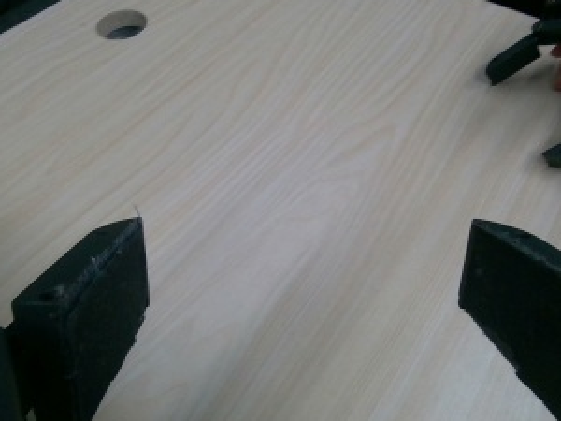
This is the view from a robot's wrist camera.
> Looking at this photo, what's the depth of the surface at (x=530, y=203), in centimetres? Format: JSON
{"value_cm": 28.9}
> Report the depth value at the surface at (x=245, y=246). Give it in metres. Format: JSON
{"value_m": 0.269}
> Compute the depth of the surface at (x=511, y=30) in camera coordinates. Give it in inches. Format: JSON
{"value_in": 15.5}
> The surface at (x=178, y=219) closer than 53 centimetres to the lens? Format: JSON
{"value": true}
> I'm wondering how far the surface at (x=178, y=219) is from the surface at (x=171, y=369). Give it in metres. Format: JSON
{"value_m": 0.099}
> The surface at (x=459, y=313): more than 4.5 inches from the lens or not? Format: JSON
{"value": true}
